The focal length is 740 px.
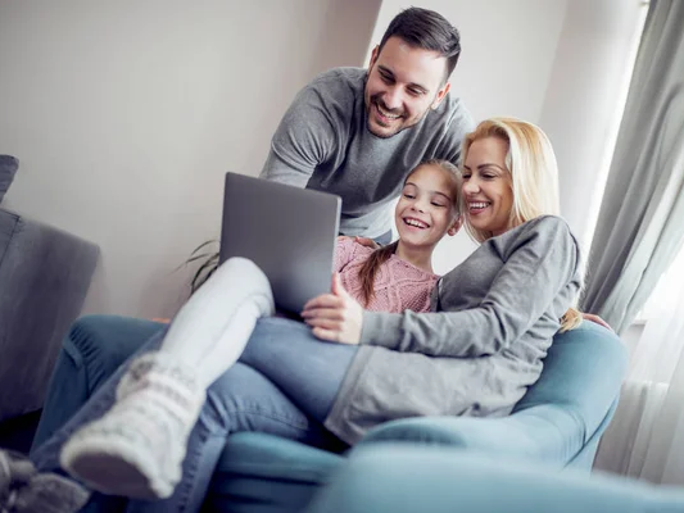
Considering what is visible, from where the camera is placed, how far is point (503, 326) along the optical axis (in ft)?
4.15

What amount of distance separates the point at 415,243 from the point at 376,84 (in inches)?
17.0

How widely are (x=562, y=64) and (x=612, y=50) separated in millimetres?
192

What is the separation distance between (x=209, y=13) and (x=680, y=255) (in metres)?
2.08

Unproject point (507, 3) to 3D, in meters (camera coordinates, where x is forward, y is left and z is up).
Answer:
(2.91, -0.65, 1.00)

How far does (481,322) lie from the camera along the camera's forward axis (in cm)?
125

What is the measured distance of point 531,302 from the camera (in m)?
1.31

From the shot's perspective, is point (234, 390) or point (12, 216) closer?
point (234, 390)

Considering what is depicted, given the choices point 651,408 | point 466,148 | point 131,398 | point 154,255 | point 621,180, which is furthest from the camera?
point 154,255

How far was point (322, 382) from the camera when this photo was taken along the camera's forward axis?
3.80ft

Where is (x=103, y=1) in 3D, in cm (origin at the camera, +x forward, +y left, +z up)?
(311, 100, 106)

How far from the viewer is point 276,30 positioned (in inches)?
123

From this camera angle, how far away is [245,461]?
107cm

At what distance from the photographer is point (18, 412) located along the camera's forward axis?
2.44 m

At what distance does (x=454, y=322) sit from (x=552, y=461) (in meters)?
0.27

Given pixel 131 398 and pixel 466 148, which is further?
pixel 466 148

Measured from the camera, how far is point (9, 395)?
2358 millimetres

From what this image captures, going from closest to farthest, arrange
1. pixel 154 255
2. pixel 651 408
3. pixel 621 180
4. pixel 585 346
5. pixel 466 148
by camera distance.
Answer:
1. pixel 585 346
2. pixel 466 148
3. pixel 651 408
4. pixel 621 180
5. pixel 154 255

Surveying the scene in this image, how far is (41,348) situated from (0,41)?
4.54 feet

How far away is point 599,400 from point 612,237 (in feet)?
3.97

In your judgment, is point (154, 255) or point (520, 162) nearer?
point (520, 162)

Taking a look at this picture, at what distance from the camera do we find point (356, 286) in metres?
1.70

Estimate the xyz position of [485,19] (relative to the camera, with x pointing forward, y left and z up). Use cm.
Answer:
(287, -56, 92)
